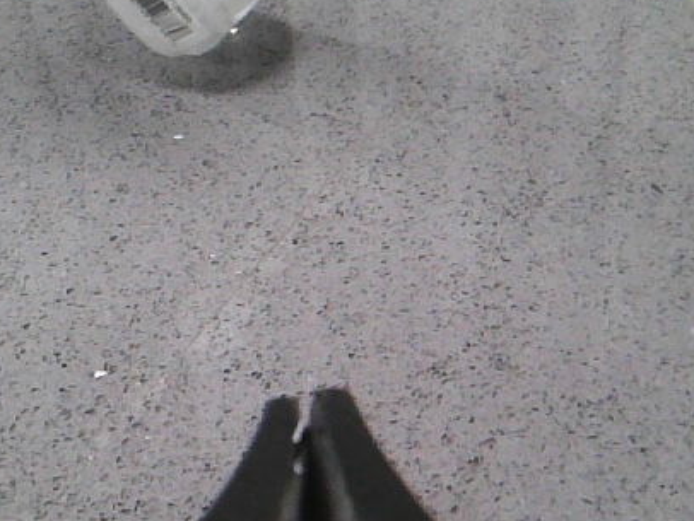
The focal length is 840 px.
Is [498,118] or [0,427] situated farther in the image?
[498,118]

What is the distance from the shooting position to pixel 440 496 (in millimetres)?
266

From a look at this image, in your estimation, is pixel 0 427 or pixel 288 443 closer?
pixel 288 443

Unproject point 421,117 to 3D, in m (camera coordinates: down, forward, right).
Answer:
(-0.067, 0.392, 0.035)

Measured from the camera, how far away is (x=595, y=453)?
0.275 m

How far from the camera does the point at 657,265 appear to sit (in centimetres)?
32.8

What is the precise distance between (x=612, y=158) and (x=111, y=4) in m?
0.229

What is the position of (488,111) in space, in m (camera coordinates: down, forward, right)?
(-0.069, 0.394, 0.066)

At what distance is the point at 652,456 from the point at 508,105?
18.3cm

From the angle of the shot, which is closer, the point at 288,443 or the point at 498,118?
the point at 288,443

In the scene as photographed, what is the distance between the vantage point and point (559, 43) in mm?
431

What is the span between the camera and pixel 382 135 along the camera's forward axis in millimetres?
384

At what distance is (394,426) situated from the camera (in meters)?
0.282

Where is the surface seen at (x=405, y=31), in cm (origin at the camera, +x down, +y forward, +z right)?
(-12.1, 44.1, 3.1)

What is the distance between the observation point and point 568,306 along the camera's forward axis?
31.5cm

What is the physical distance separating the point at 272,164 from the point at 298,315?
8.6 centimetres

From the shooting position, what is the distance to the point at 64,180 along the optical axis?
14.39 inches

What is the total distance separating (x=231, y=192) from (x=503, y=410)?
0.487ft

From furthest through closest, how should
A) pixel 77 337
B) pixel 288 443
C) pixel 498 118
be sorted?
pixel 498 118 → pixel 77 337 → pixel 288 443

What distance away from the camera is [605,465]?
27.2 cm

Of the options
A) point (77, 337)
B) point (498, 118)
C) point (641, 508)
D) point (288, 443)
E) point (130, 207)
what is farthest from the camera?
point (498, 118)

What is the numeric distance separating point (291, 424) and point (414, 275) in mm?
225

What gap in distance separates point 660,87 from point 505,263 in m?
0.141
